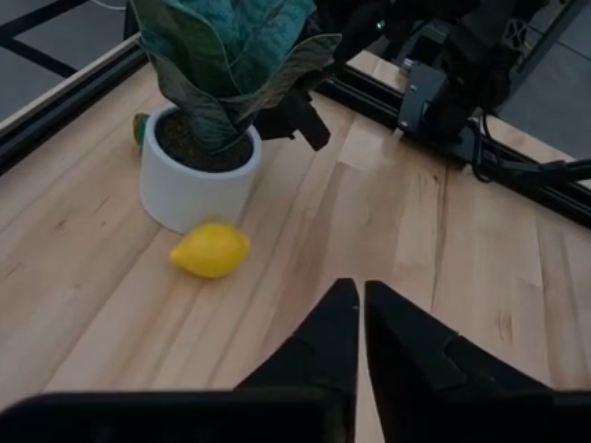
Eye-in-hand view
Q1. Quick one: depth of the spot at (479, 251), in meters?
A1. 0.509 m

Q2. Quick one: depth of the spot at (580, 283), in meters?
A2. 0.534 m

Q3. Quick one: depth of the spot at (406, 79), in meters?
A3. 0.718 m

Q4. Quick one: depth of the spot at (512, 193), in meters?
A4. 0.612 m

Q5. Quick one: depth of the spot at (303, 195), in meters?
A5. 0.474 m

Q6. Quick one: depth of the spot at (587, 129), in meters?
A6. 2.967 m

